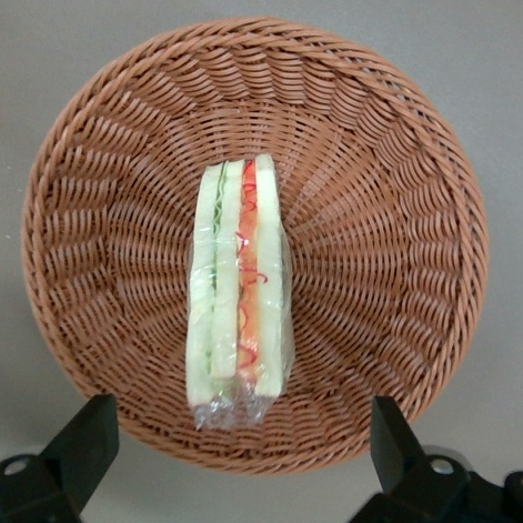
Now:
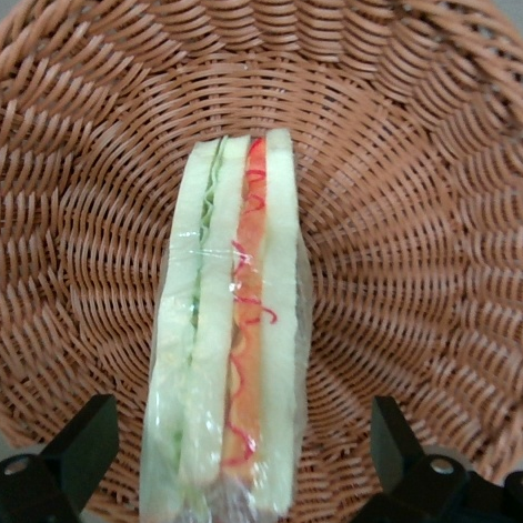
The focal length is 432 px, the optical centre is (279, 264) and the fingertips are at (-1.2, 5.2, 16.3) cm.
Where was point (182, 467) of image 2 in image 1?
[212, 370]
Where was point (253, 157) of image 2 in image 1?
[247, 174]
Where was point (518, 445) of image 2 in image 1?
[447, 369]
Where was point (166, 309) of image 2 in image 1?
[195, 277]
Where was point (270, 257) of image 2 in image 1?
[261, 240]
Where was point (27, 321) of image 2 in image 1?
[88, 304]
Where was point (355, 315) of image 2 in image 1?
[329, 285]
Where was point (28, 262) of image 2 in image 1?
[87, 260]
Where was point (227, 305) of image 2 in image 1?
[234, 273]
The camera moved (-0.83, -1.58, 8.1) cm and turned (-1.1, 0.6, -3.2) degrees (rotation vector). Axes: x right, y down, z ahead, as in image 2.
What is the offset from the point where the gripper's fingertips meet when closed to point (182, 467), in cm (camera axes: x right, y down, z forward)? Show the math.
In image 1: (212, 370)
Lens distortion: small
Corrected for the turn = (212, 370) rotated by (1.1, -0.6, 3.2) degrees = (202, 357)
Parallax in y = 357 − 467 = -110 px
Pixels from centre = 357 − 264 = 93 px
Depth = (focal length × move down − pixels from centre × move ahead) ÷ parallax = (432 × (-1.58) − 93 × 8.1) ÷ (-110) = (-682.56 − 753.3) ÷ (-110) = -1435.86 ÷ (-110) = 13.1 cm
Right of the camera = (x − centre x) × depth ÷ focal length = (182 − 279) × 13.1 ÷ 432 = -2.9 cm
Down from the camera = (y − centre y) × depth ÷ focal length = (467 − 264) × 13.1 ÷ 432 = 6.2 cm
From the fingertips = (right, down, depth) − fingertips = (-2.9, 6.2, 13.1) − (-1.2, 5.2, 16.3) = (-1.7, 1.0, -3.2) cm
Between the fingers? maybe
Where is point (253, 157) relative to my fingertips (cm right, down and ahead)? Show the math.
In image 1: (247, 174)
Lens distortion: small
Corrected for the turn = (247, 174) rotated by (1.1, -0.6, 3.2) degrees = (248, 163)
Parallax in y = 163 − 157 = 6 px, too small to triangulate
Depth ≈ 18.2 cm
Right of the camera = (x − centre x) × depth ÷ focal length = (253 − 279) × 18.2 ÷ 432 = -1.1 cm
Down from the camera = (y − centre y) × depth ÷ focal length = (157 − 264) × 18.2 ÷ 432 = -4.5 cm
From the fingertips = (right, down, depth) − fingertips = (-1.1, -4.5, 18.2) − (-1.2, 5.2, 16.3) = (0.1, -9.7, 1.9) cm
Between the fingers? no
